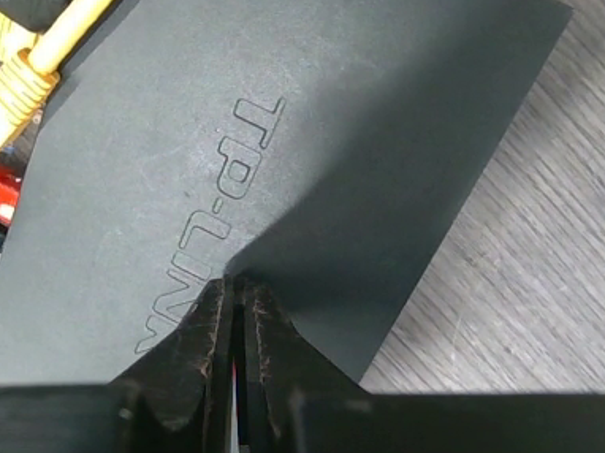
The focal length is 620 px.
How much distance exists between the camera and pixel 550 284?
165 mm

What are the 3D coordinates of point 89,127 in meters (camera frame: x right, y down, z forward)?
(-0.051, -0.024, 0.145)

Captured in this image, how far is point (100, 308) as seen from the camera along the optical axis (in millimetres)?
158

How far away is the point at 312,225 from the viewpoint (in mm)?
145

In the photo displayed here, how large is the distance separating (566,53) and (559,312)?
2.59 inches

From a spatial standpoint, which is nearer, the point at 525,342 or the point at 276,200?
the point at 276,200

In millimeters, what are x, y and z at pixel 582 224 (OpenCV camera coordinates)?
(69, -1, 160)

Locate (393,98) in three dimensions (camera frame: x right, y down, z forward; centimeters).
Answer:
(1.9, -2.7, 13.4)

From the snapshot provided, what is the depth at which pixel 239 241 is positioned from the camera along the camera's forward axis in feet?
0.486

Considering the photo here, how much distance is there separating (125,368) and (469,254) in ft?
0.345

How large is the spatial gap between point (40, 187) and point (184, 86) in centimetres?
4.6

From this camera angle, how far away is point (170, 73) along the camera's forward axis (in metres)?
0.139

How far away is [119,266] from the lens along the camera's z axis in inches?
6.06

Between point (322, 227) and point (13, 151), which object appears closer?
point (322, 227)

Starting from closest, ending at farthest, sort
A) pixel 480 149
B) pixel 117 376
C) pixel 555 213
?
pixel 117 376
pixel 480 149
pixel 555 213

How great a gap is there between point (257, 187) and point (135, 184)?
0.099 feet

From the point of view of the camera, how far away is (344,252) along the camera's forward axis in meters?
0.146

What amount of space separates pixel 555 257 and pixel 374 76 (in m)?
0.070

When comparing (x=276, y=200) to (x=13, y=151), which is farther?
(x=13, y=151)

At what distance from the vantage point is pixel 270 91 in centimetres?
13.7

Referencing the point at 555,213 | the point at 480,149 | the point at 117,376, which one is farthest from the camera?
the point at 555,213

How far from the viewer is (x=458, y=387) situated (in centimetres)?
17.8

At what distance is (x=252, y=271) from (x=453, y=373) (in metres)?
0.067
